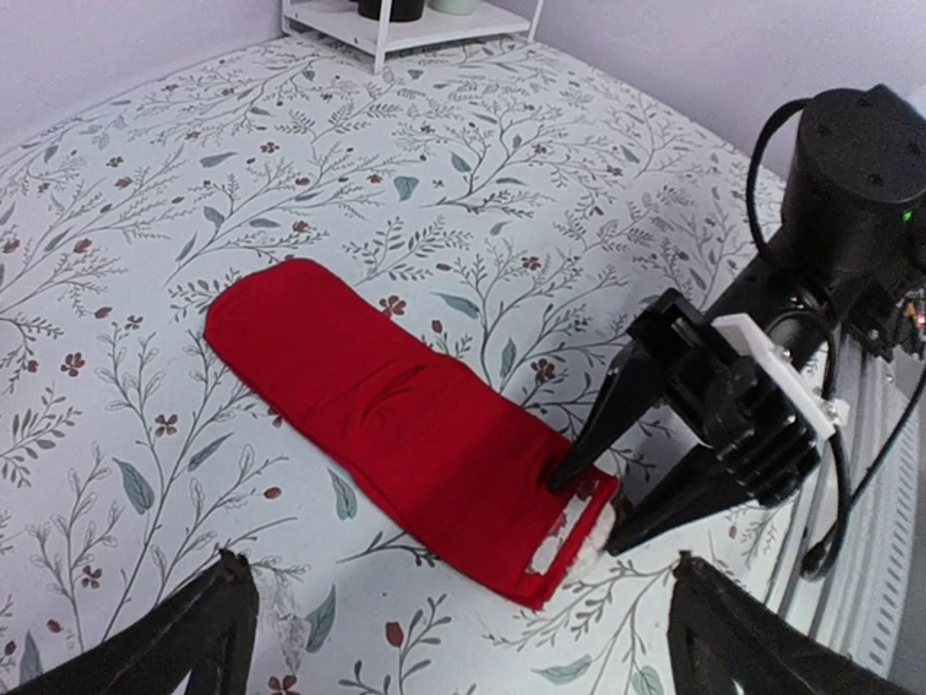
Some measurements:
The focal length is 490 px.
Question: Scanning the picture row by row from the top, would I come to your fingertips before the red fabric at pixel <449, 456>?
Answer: no

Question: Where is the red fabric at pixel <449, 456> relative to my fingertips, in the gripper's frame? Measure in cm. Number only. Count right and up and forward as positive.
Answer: (-0.5, -6.4, 12.5)

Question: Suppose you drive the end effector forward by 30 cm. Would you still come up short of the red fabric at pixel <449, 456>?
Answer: no

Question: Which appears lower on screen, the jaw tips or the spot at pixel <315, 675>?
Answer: the spot at pixel <315, 675>

